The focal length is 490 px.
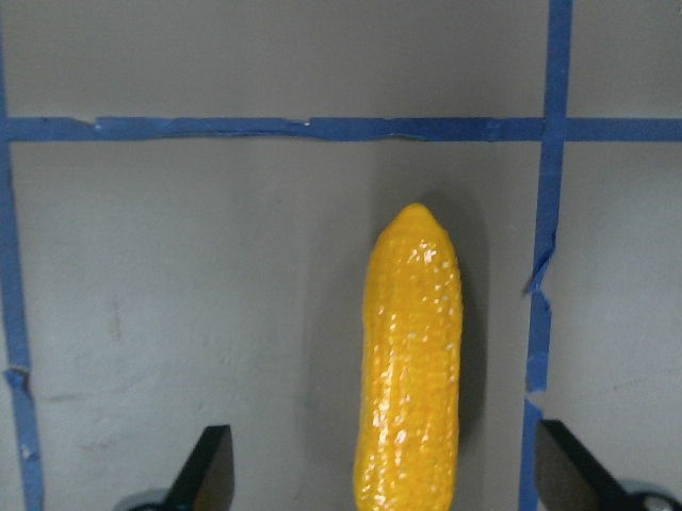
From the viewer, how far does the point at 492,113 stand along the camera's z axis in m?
0.208

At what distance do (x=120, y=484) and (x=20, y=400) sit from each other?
0.060 m

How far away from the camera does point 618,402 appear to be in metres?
0.233

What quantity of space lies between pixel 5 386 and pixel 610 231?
281 mm

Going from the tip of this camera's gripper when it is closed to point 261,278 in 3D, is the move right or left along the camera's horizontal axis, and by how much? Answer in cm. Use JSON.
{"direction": "left", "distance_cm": 4.9}

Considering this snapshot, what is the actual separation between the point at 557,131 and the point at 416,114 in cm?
6.1

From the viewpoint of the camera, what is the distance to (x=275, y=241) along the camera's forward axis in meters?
0.215

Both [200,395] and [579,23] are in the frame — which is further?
[200,395]

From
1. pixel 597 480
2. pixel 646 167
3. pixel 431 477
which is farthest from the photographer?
pixel 646 167

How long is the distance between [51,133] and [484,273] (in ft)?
0.636

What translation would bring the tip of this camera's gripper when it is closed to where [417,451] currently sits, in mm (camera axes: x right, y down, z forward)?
(16, 18, 32)

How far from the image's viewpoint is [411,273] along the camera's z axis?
0.620ft

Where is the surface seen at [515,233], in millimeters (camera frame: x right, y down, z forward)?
(74, -8, 218)

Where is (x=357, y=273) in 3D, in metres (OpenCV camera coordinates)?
(0.004, 0.009, 0.218)

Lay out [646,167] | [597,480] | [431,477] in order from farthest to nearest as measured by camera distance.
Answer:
[646,167]
[431,477]
[597,480]

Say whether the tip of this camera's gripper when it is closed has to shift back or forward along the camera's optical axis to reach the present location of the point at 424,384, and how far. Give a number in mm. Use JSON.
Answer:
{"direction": "forward", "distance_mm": 29}

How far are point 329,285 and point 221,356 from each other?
0.193ft

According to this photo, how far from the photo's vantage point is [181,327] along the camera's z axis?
220 millimetres

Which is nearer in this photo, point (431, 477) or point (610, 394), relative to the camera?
point (431, 477)

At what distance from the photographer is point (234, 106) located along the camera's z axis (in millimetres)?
204

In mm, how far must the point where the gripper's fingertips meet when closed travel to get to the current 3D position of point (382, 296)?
54

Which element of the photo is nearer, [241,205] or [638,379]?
[241,205]

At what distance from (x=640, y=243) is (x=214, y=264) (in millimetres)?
190

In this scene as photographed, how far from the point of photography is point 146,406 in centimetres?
22.5

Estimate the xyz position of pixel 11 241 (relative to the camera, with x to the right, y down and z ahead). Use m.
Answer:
(-0.144, -0.005, 0.211)

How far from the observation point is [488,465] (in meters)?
0.236

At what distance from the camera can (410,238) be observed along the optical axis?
19.1 centimetres
